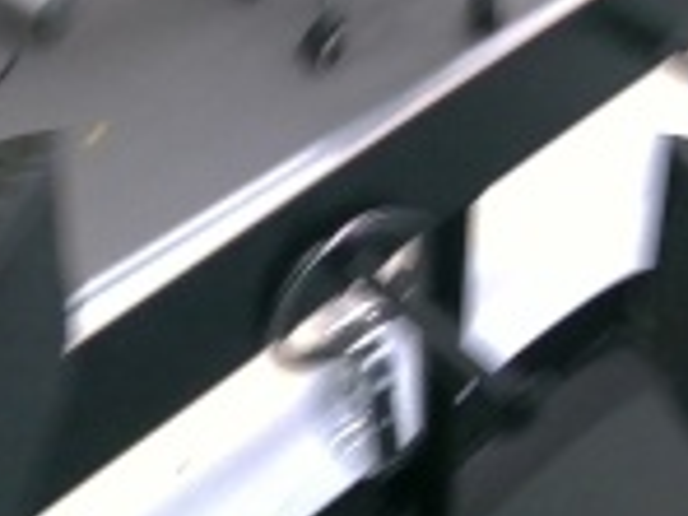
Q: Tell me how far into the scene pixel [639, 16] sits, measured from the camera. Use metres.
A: Maybe 0.171 m.
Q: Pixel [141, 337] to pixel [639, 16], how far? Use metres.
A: It's about 0.099 m.
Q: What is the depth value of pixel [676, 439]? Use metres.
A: About 0.328 m from the camera.
